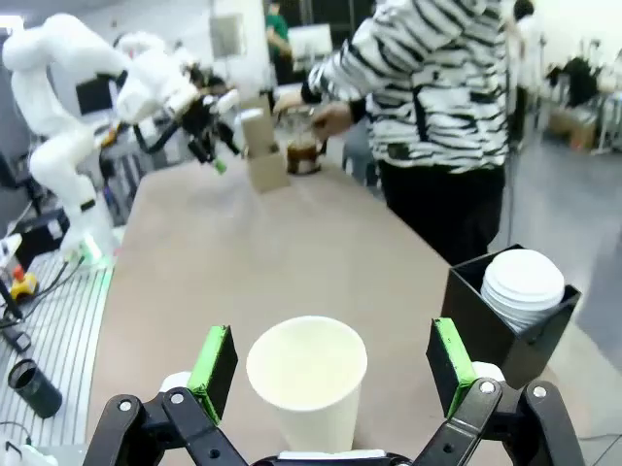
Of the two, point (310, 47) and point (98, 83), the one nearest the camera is point (98, 83).
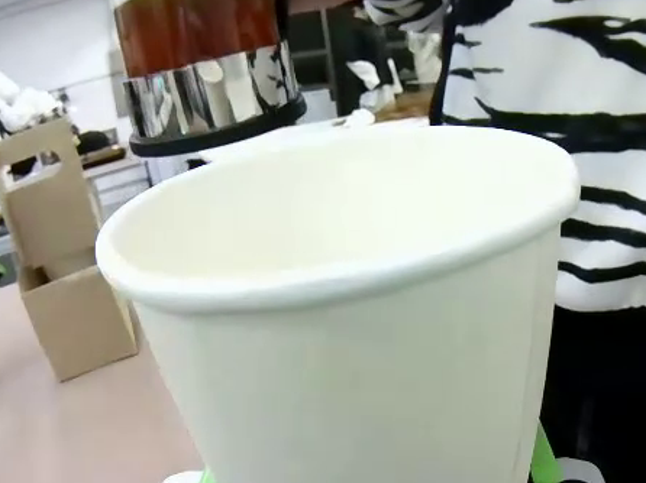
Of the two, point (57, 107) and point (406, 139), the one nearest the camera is point (406, 139).
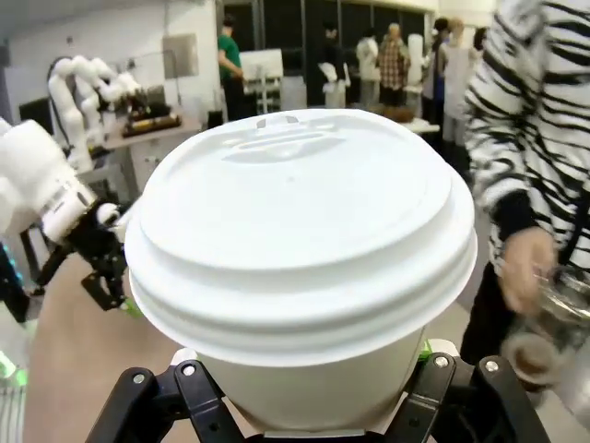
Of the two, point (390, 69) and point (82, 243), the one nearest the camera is point (82, 243).
